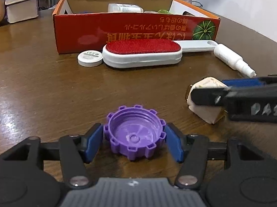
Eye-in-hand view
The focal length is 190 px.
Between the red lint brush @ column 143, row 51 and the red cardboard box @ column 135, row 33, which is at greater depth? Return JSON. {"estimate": "red cardboard box"}
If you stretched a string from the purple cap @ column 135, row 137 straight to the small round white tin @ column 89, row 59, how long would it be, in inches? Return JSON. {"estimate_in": 6.3}
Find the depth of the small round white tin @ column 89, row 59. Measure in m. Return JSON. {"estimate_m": 0.273}
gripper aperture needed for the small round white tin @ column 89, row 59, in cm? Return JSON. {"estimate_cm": 3.9}
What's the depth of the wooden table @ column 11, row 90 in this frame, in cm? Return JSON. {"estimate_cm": 21.0}
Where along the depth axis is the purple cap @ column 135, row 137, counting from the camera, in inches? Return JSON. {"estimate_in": 5.9}
